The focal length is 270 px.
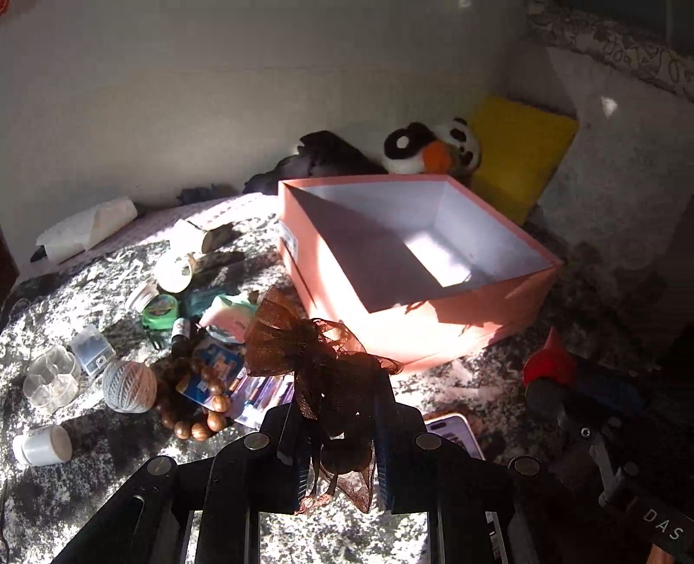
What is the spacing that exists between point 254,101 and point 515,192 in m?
0.705

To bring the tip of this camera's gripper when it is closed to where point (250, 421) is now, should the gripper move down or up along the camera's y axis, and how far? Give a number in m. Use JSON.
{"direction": "down", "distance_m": 0.101}

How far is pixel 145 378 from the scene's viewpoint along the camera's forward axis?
269 millimetres

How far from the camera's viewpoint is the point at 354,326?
0.285 m

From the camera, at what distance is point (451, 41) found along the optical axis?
65.6 cm

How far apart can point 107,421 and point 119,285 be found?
0.810 ft

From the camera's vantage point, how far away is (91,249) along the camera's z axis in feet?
1.584

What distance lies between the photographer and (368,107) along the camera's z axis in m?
0.745

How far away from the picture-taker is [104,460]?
222mm

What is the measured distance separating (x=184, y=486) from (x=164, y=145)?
30.53 inches

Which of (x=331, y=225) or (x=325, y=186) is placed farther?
(x=331, y=225)

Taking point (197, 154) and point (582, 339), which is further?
point (197, 154)

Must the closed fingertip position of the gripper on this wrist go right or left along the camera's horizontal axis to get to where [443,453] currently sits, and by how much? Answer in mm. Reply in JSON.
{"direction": "right", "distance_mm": 27}

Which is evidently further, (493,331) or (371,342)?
(493,331)

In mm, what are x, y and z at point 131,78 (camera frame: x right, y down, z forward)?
(-482, -483, 449)

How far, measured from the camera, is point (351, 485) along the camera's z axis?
0.099 meters

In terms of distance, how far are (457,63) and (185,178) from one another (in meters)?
0.860

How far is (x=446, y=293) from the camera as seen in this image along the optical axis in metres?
0.479

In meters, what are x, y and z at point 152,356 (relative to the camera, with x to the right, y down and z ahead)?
(-0.245, 0.083, 0.335)

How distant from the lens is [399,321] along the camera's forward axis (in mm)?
270

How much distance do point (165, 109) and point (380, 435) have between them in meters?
0.781

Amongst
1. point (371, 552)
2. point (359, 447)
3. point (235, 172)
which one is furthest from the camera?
point (235, 172)

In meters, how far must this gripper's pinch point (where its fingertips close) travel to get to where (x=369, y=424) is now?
0.030

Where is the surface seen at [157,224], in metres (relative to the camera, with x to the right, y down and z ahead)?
(-0.397, -0.143, 0.562)

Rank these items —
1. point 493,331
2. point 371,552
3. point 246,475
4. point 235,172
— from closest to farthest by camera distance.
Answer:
point 246,475
point 371,552
point 493,331
point 235,172

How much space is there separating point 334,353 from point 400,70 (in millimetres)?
877

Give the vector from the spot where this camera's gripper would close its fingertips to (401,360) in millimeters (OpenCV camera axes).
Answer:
(62, 39, 194)
